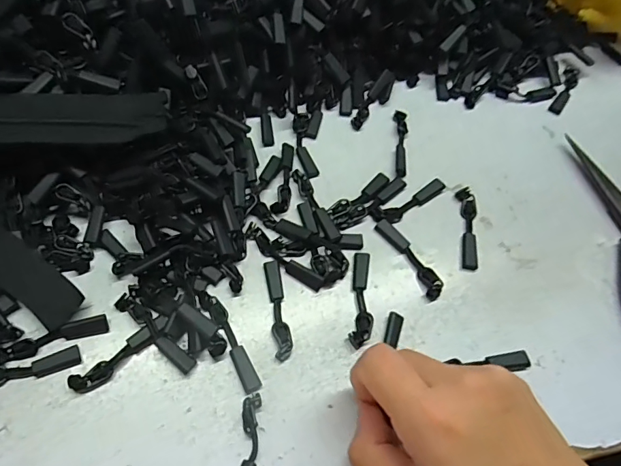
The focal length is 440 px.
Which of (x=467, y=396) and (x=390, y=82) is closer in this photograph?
(x=467, y=396)

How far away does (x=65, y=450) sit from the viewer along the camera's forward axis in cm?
19.9

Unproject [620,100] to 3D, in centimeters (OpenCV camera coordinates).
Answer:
(24.3, -10.4, 38.2)

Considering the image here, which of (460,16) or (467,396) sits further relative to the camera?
(460,16)

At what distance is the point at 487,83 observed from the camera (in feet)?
1.198

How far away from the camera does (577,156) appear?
0.338 metres

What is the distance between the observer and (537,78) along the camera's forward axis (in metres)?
0.376

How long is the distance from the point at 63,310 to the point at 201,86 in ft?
0.536

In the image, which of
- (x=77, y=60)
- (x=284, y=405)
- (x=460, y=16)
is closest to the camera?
(x=284, y=405)

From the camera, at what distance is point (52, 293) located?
0.221 m

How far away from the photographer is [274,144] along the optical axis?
1.013 feet

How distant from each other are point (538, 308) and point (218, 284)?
192 mm

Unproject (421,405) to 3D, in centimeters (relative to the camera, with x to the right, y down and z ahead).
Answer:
(4.3, 6.8, 17.7)

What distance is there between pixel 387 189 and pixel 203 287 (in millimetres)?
139

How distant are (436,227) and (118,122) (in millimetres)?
211

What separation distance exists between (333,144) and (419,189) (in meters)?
0.067

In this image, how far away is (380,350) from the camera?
198 mm

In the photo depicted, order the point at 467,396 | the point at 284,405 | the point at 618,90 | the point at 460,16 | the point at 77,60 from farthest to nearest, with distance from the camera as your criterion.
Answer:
the point at 618,90 → the point at 460,16 → the point at 77,60 → the point at 284,405 → the point at 467,396

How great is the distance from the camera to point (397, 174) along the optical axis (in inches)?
12.21

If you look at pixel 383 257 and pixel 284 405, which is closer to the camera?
pixel 284 405

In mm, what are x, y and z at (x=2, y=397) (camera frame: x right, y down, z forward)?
(-156, 83, 205)

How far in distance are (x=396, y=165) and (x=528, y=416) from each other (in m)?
0.177

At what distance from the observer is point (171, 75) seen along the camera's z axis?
27.9 cm
